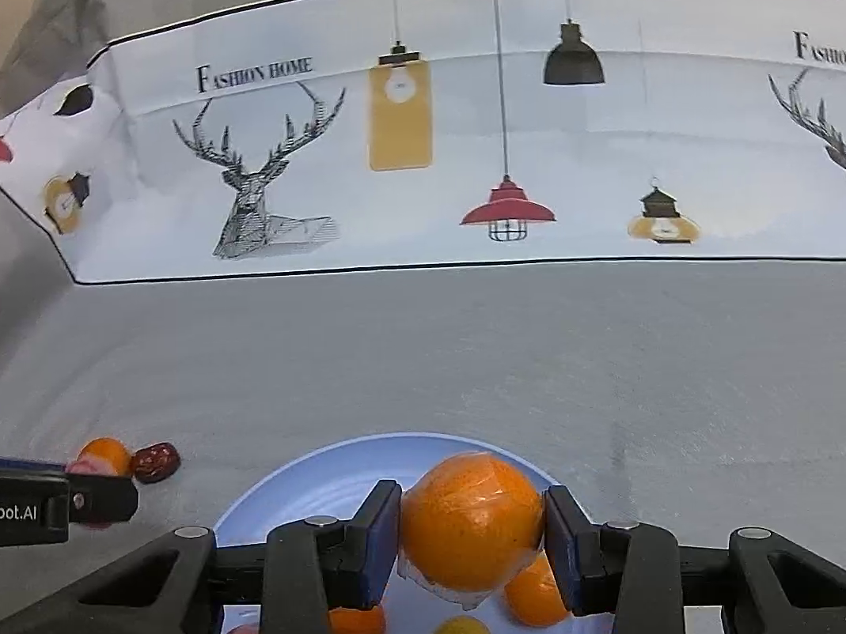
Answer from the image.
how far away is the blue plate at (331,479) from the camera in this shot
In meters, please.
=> The blue plate at (331,479) sits about 0.306 m away.
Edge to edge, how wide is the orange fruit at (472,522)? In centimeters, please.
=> Just about 3.3 cm.
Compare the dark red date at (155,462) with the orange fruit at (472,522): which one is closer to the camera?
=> It's the orange fruit.
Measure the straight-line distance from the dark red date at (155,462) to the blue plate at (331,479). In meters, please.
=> That's roughly 0.120 m.
